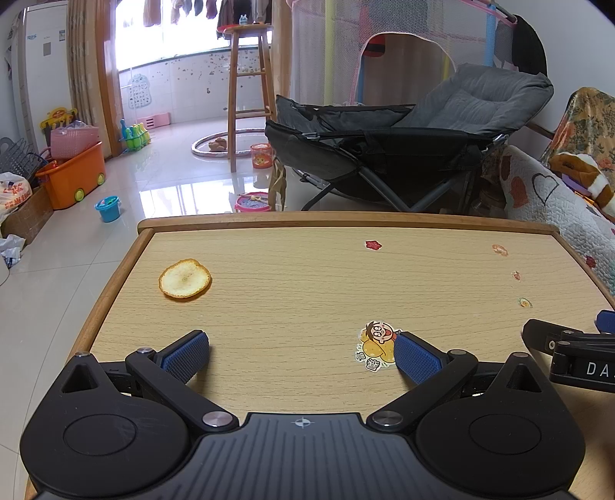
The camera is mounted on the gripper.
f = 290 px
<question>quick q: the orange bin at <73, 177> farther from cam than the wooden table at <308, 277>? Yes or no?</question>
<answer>yes</answer>
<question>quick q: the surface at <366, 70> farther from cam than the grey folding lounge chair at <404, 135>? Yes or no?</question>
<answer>yes</answer>
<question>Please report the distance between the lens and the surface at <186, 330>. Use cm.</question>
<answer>Estimated at 16.7 cm.</answer>
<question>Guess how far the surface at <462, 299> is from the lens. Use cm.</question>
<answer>19.0 cm, roughly.</answer>
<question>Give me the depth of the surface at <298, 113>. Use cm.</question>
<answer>I'd say 90.8 cm.</answer>
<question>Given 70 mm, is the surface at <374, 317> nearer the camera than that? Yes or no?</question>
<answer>no</answer>
